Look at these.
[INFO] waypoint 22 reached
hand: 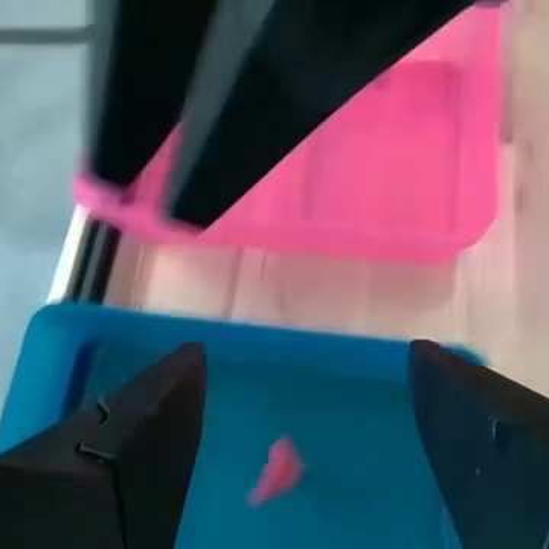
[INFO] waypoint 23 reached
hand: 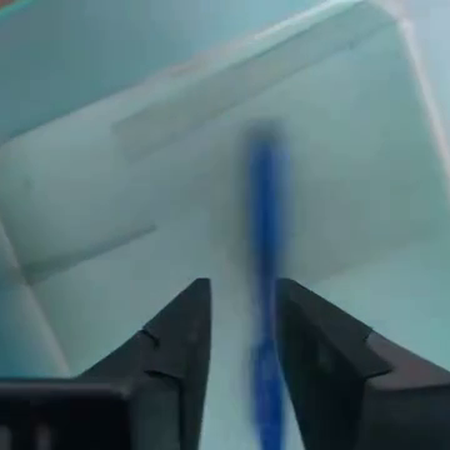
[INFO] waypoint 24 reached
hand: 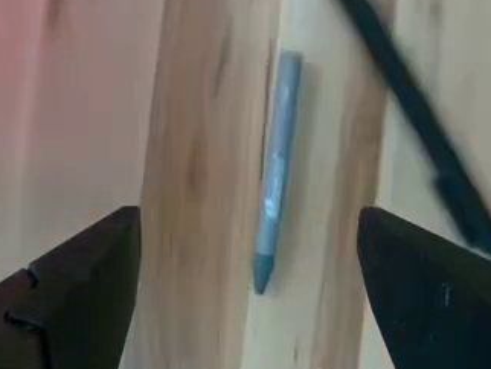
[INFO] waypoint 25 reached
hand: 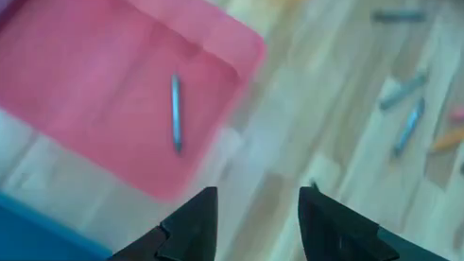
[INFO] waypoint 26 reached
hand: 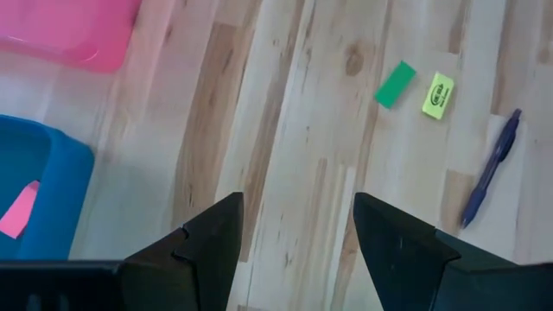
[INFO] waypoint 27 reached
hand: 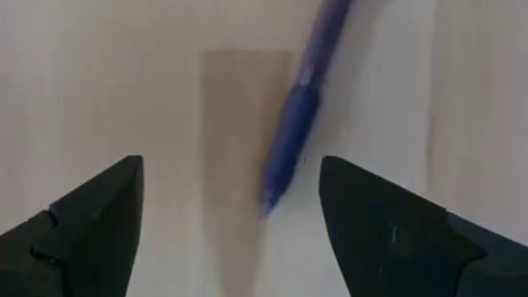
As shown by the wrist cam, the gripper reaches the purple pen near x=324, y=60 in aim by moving up.
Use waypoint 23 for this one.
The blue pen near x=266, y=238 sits 6.3 in from the camera.
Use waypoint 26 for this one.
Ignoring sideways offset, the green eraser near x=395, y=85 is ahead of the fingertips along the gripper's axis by 8.1 in.
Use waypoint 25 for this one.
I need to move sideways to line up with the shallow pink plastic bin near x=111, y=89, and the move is 5.7 in to the left.
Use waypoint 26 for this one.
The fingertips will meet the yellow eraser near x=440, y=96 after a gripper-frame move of 6.3 in to the right, 0.6 in up and 8.0 in forward.
